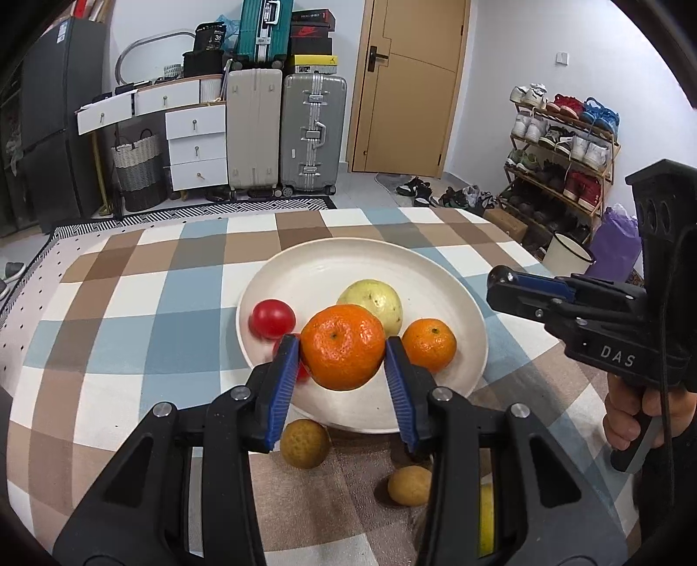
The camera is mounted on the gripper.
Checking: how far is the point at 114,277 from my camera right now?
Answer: 283 mm or so.
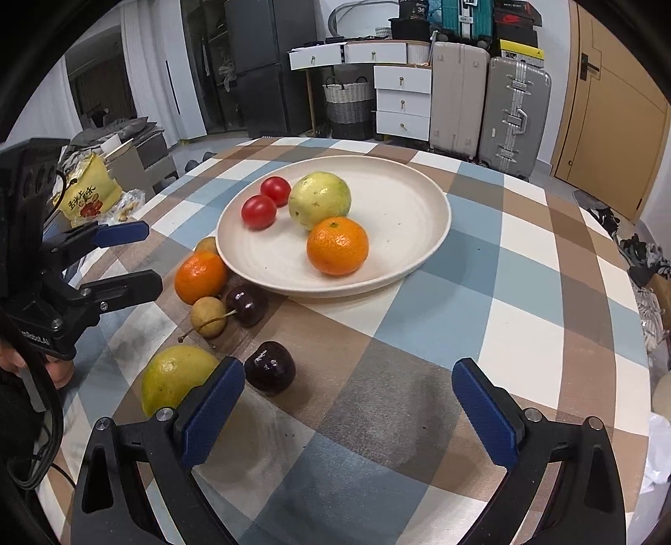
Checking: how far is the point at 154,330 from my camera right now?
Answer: 189 mm or so.
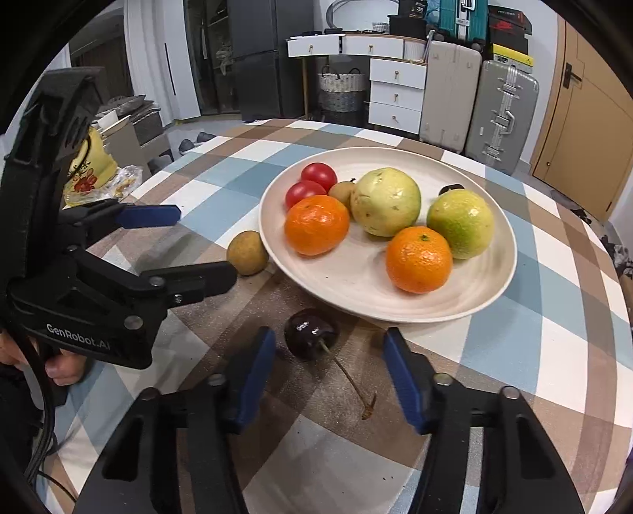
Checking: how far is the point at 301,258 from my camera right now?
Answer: 184 mm or so.
